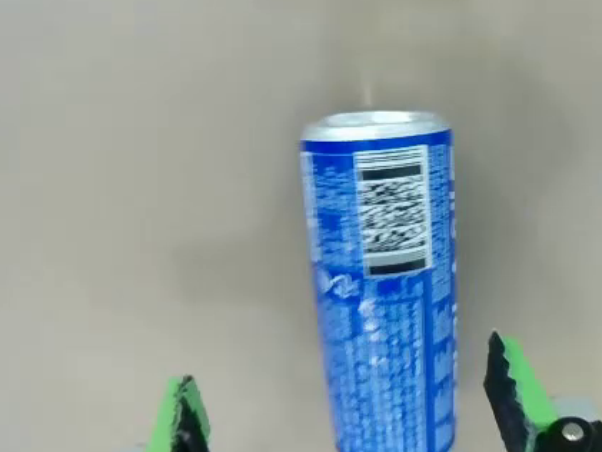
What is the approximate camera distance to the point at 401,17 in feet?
0.627

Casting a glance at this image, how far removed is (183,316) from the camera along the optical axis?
0.234 metres

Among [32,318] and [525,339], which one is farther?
[32,318]

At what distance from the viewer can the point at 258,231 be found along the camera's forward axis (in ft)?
0.721

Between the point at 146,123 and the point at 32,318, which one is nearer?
the point at 146,123

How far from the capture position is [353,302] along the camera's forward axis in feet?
0.548

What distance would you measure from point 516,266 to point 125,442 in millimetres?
223

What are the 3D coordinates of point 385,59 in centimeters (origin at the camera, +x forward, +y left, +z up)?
(19.6, -3.2, 6.6)

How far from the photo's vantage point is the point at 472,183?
8.06 inches

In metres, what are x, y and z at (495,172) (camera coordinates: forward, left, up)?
(0.202, -0.080, 0.022)

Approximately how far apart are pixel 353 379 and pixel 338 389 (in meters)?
0.011

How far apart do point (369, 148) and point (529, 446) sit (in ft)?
0.309

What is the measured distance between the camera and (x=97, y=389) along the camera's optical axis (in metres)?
0.252

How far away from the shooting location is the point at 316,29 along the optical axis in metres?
0.196

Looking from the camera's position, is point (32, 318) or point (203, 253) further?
point (32, 318)

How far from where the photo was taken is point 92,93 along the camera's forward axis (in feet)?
0.696

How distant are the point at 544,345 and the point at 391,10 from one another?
164mm
